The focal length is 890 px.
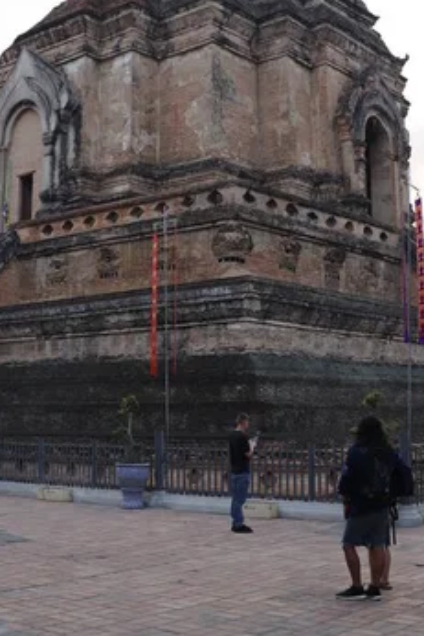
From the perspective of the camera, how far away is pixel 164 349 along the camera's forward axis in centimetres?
1790

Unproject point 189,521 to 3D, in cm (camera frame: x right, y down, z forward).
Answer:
(-28, 261, 1175)

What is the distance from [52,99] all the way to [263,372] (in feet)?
41.0

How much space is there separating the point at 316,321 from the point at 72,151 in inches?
376

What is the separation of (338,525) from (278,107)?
50.6 feet

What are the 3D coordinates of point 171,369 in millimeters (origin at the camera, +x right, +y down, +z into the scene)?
(-777, 976, 17285)

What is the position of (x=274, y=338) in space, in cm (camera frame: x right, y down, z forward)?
(120, 38, 1727)

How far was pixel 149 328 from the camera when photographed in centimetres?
1848

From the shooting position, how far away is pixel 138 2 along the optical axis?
24.2m

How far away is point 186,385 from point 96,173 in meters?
9.66

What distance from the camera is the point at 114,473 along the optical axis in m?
13.7

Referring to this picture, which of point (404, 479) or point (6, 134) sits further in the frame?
point (6, 134)

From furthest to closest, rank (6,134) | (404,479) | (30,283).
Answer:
(6,134) > (30,283) > (404,479)

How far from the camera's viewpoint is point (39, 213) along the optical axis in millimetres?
24712

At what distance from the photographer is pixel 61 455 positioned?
14362 millimetres

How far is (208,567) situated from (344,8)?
72.4 feet

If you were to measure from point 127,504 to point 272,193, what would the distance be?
8.56 m

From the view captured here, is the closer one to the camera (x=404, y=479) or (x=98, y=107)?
(x=404, y=479)

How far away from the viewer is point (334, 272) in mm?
20960

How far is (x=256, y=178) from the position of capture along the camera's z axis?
23.6 metres

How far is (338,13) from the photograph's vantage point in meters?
25.7

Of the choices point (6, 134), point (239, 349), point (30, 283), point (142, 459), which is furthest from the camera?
point (6, 134)

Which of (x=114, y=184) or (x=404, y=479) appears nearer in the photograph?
(x=404, y=479)
